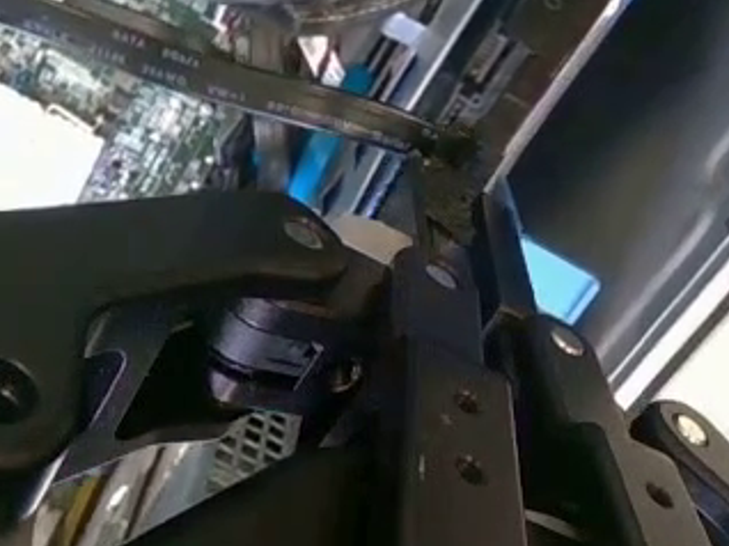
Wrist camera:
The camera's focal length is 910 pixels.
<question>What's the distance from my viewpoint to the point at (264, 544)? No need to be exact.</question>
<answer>about 8 cm</answer>
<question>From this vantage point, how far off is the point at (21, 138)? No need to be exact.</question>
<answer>about 31 cm</answer>
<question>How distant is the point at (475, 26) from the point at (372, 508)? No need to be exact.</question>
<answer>about 12 cm</answer>
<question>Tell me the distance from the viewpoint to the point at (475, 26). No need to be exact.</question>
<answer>about 18 cm</answer>
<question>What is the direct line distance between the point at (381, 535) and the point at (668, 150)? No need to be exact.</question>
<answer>about 18 cm</answer>
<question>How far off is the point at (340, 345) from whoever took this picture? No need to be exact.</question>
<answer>about 11 cm</answer>
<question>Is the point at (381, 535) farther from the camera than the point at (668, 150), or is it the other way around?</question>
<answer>the point at (668, 150)</answer>
